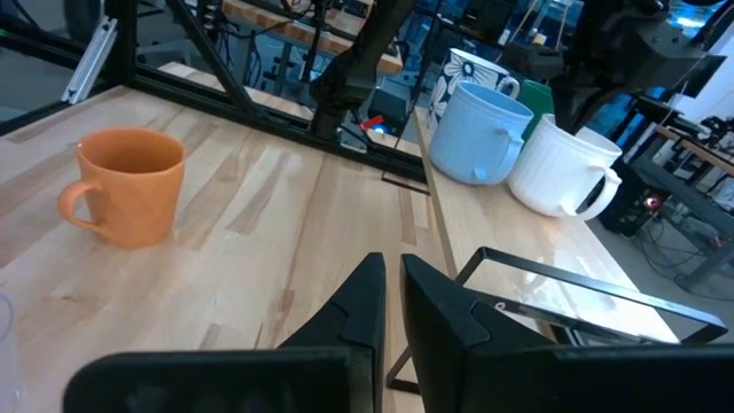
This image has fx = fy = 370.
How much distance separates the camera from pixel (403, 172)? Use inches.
27.9 in
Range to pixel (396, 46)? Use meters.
1.806 m
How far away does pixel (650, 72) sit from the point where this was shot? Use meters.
0.302 m
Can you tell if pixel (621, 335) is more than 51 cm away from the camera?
no
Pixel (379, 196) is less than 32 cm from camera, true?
no
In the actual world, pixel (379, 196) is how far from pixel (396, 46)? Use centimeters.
140.9 cm
